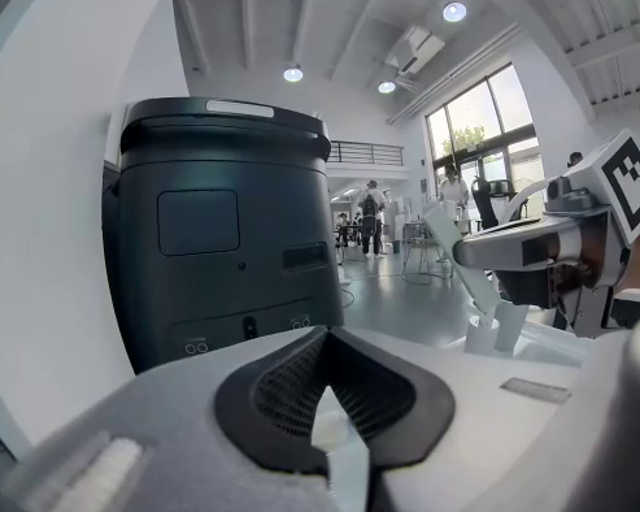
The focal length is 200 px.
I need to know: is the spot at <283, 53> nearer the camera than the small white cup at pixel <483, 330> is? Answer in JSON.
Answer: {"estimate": false}
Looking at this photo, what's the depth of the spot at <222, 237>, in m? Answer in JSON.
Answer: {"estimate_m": 0.362}
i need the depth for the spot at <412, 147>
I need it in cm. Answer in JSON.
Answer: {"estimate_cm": 555.8}
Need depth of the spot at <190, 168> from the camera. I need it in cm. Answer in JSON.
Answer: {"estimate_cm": 31.7}
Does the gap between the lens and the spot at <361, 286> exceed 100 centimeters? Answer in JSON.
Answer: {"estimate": true}
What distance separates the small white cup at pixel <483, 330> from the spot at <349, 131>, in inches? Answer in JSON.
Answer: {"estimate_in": 255.9}
